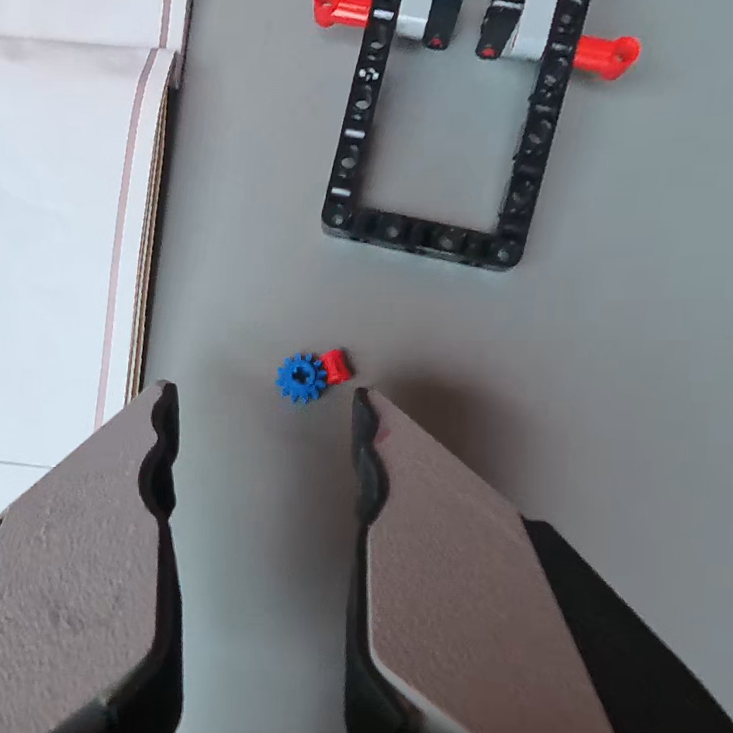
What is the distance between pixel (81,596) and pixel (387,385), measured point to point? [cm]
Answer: 11.6 centimetres.
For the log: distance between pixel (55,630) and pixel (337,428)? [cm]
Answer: 11.1 centimetres.
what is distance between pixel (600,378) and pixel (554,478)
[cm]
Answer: 3.1 centimetres.
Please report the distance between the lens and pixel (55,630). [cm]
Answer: 6.7 centimetres.
